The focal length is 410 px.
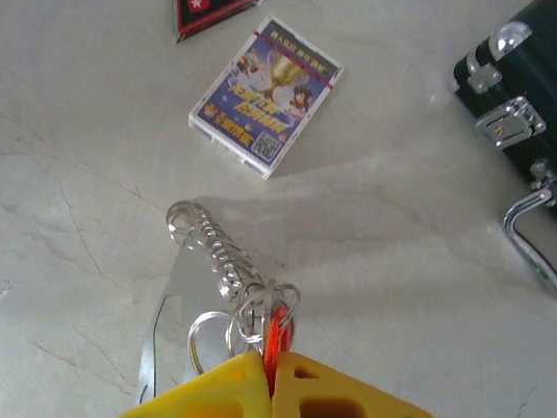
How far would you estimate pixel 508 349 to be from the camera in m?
0.28

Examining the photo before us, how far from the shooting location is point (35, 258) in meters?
0.22

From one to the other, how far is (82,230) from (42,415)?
0.333 feet

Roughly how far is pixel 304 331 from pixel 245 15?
0.21 m

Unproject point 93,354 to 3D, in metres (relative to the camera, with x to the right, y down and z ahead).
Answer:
(-0.103, 0.081, 0.220)

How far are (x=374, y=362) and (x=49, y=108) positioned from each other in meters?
0.25

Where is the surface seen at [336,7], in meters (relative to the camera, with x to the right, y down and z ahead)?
(0.041, -0.142, 0.295)

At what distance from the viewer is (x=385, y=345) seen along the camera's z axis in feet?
0.84

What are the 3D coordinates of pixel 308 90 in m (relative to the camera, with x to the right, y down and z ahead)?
(0.019, -0.073, 0.258)

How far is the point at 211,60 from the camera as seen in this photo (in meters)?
0.27

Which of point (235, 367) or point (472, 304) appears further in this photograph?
point (472, 304)

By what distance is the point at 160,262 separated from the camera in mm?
237

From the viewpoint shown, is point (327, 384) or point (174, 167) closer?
point (327, 384)

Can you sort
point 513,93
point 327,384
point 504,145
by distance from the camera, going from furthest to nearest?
point 504,145 → point 513,93 → point 327,384

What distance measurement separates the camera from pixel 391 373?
0.836ft

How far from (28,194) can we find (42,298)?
0.196ft

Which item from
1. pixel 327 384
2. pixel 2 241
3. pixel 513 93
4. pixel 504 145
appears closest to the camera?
pixel 327 384

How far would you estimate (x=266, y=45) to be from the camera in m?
0.26

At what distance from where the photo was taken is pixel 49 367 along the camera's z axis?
0.21 m

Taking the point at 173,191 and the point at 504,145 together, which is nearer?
the point at 173,191

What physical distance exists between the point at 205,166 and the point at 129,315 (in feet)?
0.32

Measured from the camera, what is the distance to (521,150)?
276 mm

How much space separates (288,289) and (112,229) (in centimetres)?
10.9
